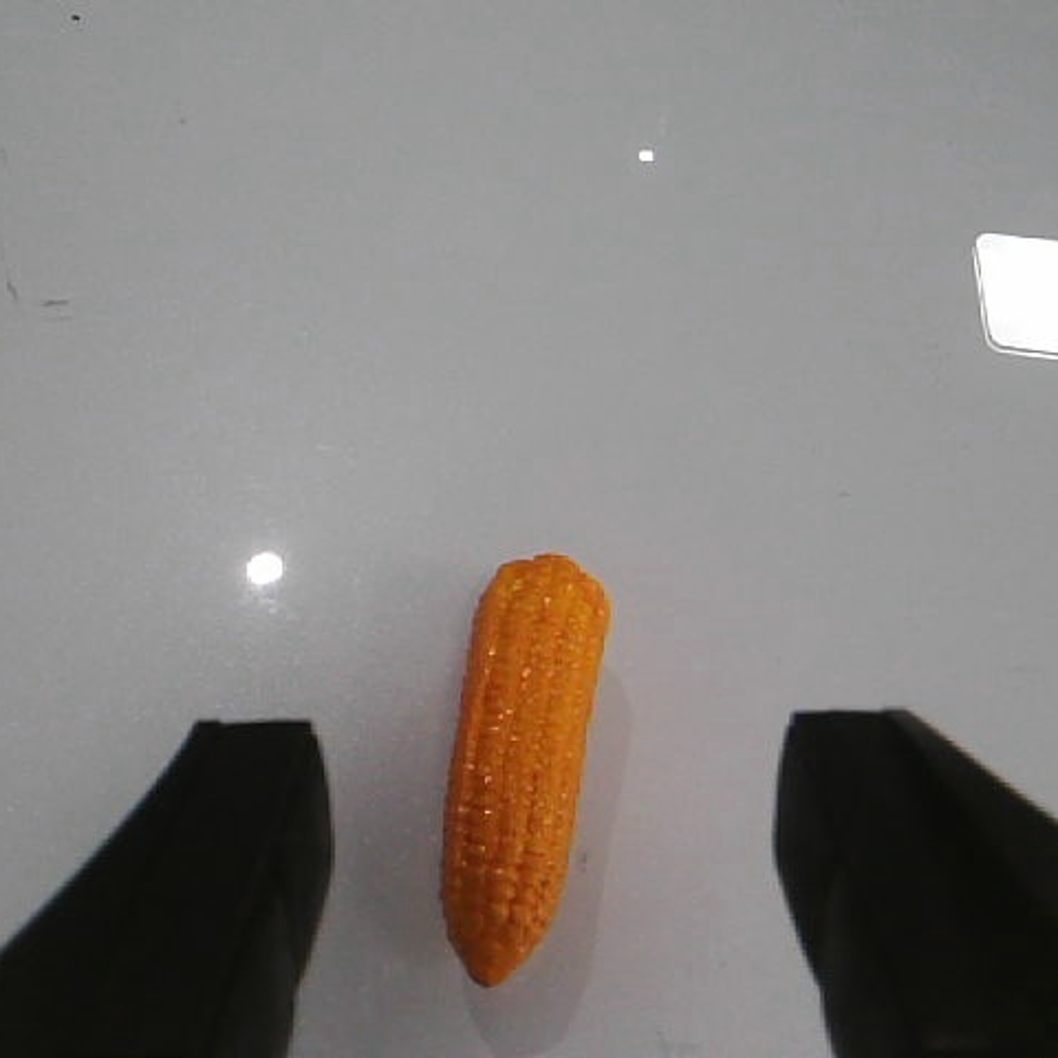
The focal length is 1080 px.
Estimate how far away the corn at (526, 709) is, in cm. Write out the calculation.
Physical span ≈ 13.8 cm
Edge pixels: (481, 986), (553, 553)
Span in pixels = √((553 − 481)² + (986 − 553)²) = 439 px
Distance from the camera = focal length × physical span ÷ span in pixels = 1080 × 13.8 ÷ 439 = 33.9 cm
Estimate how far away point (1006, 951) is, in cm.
8.0
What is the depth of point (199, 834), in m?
0.093
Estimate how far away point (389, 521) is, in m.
0.427
